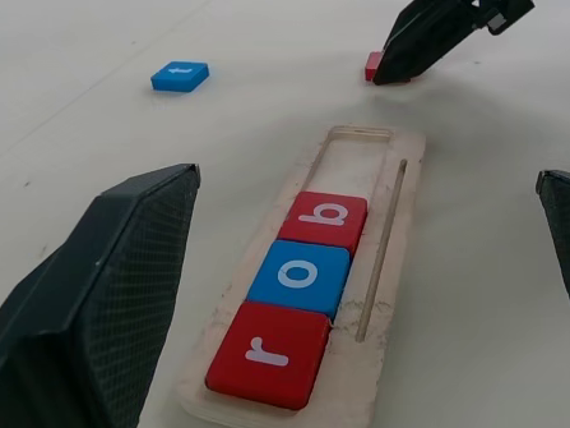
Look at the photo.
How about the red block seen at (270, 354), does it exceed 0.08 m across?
No
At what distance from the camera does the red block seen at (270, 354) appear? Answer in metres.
Roughly 0.155 m from the viewpoint.
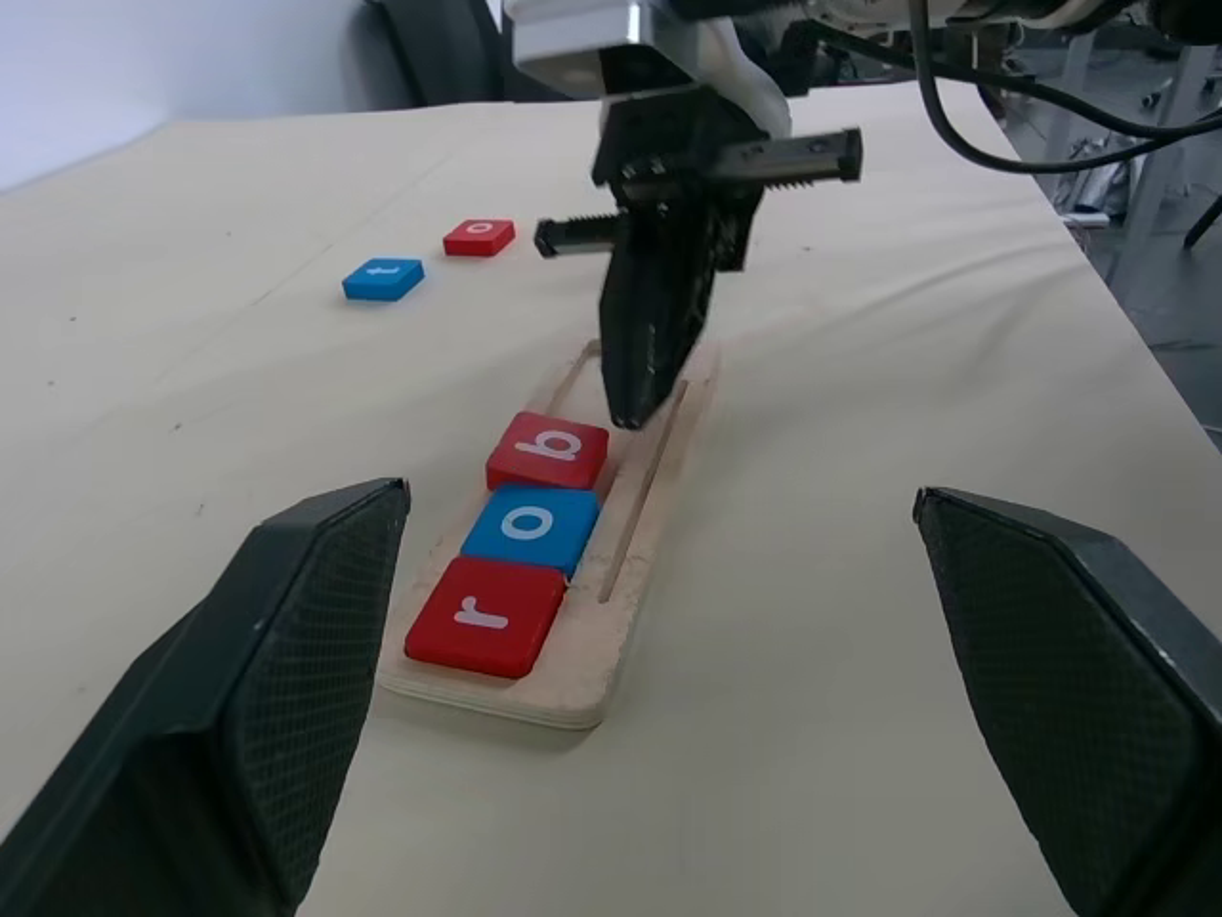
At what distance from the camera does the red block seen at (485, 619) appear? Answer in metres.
Roughly 0.174 m from the viewpoint.
